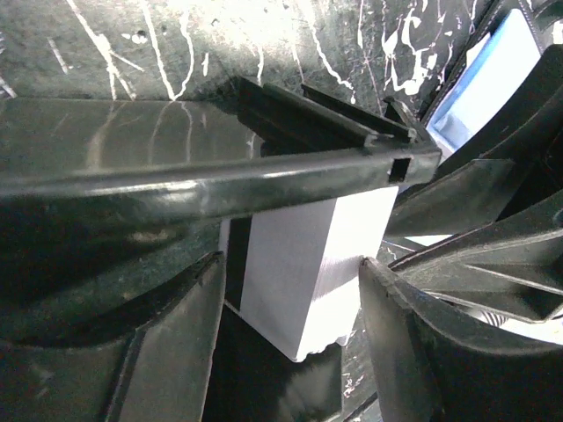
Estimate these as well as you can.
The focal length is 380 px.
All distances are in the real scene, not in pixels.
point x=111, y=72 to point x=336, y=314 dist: 12 cm
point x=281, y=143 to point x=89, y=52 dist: 6 cm
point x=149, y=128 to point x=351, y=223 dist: 7 cm
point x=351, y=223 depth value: 13 cm
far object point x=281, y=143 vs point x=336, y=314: point x=336, y=314
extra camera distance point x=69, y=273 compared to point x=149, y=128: 4 cm
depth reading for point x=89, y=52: 11 cm
